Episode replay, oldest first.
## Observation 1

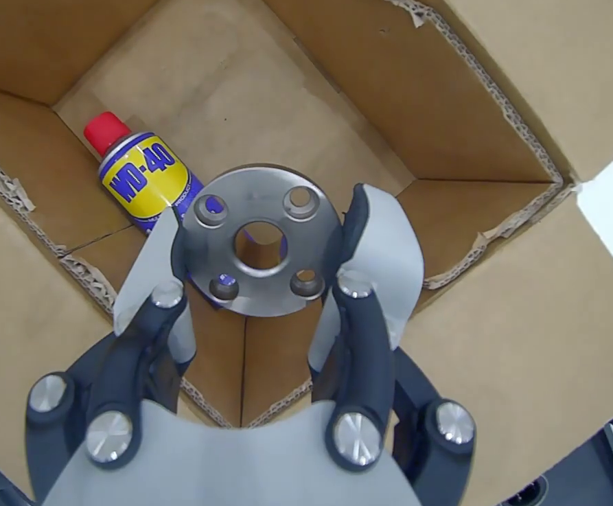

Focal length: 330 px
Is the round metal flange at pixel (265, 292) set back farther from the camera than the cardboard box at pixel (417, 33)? no
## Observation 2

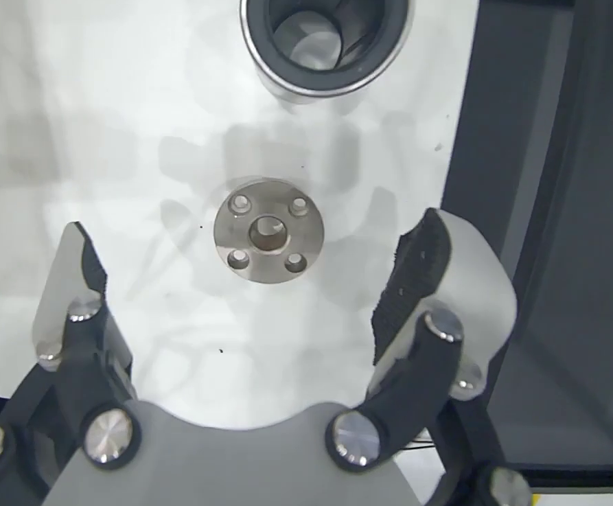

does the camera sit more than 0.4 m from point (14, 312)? no
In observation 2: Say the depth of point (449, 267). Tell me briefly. In camera coordinates, point (449, 267) has a depth of 0.087 m.
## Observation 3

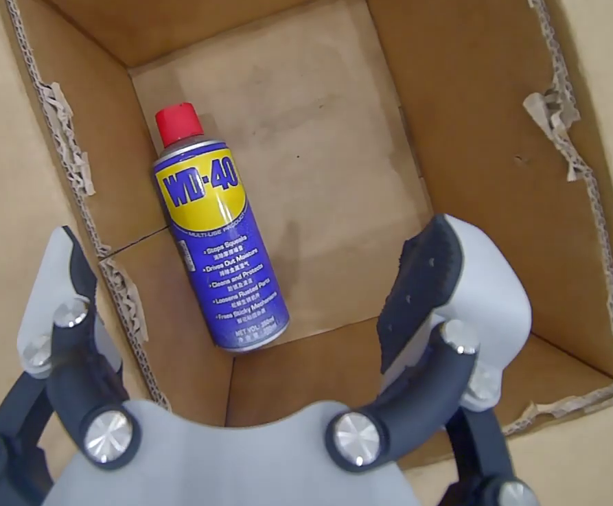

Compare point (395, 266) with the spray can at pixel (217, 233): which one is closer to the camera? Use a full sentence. For point (395, 266) versus the spray can at pixel (217, 233), closer to the camera is the spray can at pixel (217, 233).
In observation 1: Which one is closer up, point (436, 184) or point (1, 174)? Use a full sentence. The nearer to the camera, of point (436, 184) and point (1, 174), is point (1, 174).
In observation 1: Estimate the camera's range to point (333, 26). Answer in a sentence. The distance from the camera to point (333, 26) comes out to 0.223 m.
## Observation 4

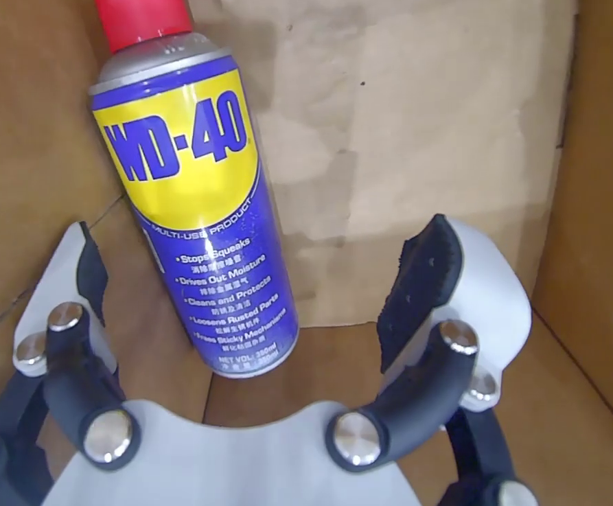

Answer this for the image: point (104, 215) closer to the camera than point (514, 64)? yes
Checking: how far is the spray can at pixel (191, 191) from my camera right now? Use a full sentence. Measured from the camera, the spray can at pixel (191, 191) is 0.120 m away.
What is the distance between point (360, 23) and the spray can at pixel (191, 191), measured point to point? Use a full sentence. Measured point to point, point (360, 23) and the spray can at pixel (191, 191) are 0.112 m apart.
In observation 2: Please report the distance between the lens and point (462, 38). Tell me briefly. Point (462, 38) lies at roughly 0.158 m from the camera.
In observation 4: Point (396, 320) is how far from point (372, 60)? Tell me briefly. The straight-line distance between point (372, 60) and point (396, 320) is 0.123 m.
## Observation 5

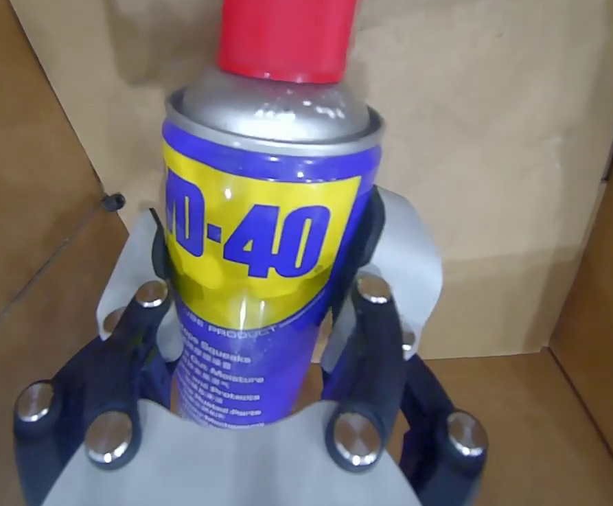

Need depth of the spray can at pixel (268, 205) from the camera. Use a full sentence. Along the camera's viewing axis, the spray can at pixel (268, 205) is 0.076 m out.
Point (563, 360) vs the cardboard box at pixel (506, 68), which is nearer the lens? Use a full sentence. Of point (563, 360) and the cardboard box at pixel (506, 68), nearest the camera position is the cardboard box at pixel (506, 68).
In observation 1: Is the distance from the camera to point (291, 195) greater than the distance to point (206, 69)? no
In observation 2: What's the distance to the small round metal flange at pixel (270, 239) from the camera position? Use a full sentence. The small round metal flange at pixel (270, 239) appears at a camera distance of 0.180 m.
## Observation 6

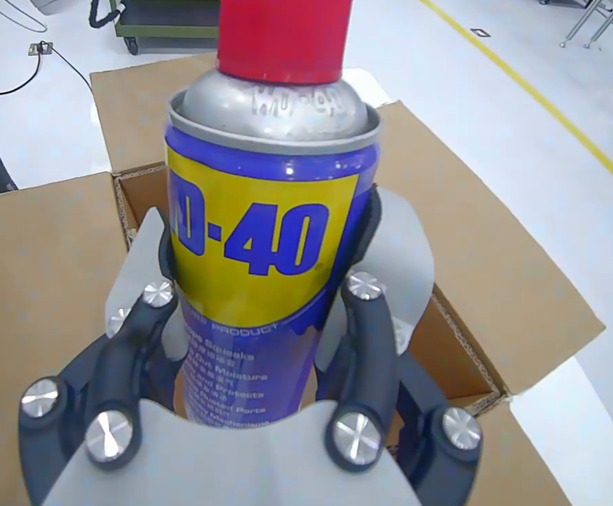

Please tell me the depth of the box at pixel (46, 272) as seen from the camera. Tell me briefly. The box at pixel (46, 272) sits 0.228 m from the camera.
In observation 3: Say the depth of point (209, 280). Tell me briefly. The camera is separated from point (209, 280) by 0.239 m.
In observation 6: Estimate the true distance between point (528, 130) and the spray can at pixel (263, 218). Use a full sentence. The straight-line distance between point (528, 130) and the spray can at pixel (263, 218) is 2.208 m.
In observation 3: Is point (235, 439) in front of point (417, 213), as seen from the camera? yes
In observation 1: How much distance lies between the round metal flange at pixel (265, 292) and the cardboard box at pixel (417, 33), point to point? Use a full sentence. The real-world distance between the round metal flange at pixel (265, 292) and the cardboard box at pixel (417, 33) is approximately 0.161 m.
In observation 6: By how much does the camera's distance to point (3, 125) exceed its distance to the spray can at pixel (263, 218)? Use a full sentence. The camera's distance to point (3, 125) is greater than its distance to the spray can at pixel (263, 218) by 0.984 m.
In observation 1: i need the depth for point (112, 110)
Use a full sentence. The estimated depth of point (112, 110) from the camera is 0.273 m.
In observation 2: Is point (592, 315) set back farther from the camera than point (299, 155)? yes
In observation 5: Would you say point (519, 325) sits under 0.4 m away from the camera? yes
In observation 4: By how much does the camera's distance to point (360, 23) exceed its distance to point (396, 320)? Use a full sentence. The front-to-back separation from point (396, 320) back to point (360, 23) is 0.041 m.
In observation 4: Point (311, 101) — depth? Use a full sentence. From where the picture was taken, point (311, 101) is about 0.163 m away.
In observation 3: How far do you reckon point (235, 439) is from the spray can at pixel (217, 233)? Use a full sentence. A string stretched from point (235, 439) to the spray can at pixel (217, 233) would measure 0.183 m.
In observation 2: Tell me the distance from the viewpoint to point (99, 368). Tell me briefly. The depth at point (99, 368) is 0.069 m.
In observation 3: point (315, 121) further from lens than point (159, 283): yes
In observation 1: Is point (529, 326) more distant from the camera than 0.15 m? yes
